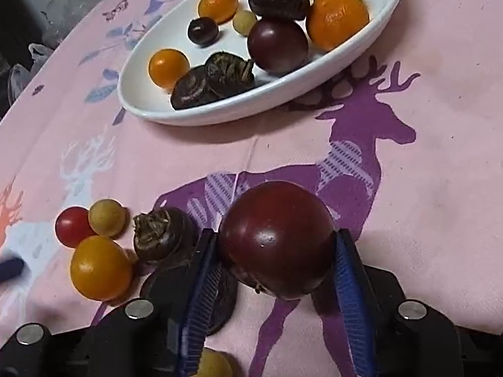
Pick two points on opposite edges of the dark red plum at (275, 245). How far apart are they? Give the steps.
Physical size: about 3.6 cm
Edge pixels: (255, 287), (305, 188)
Size in pixels = sqrt((305 - 255)^2 + (287 - 188)^2) = 111 px
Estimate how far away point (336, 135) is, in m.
0.211
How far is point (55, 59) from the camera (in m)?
0.565
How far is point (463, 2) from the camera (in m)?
0.246
